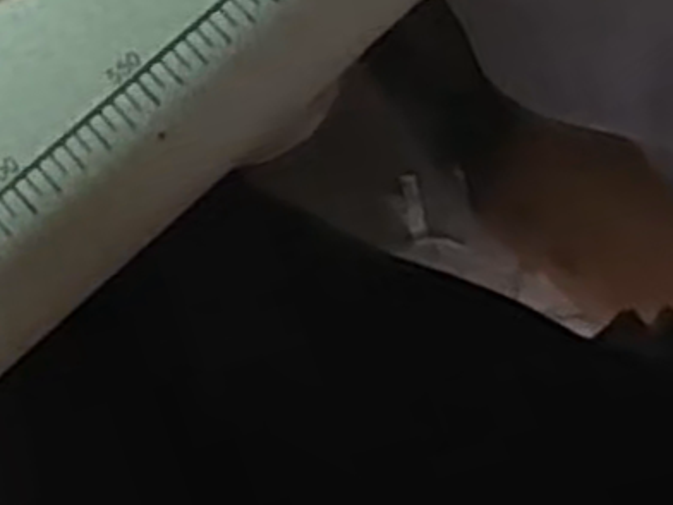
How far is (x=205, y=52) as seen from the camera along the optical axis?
1.337 feet

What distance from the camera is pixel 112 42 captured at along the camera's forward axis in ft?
1.32

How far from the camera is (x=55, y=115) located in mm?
397

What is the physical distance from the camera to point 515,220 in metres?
1.15
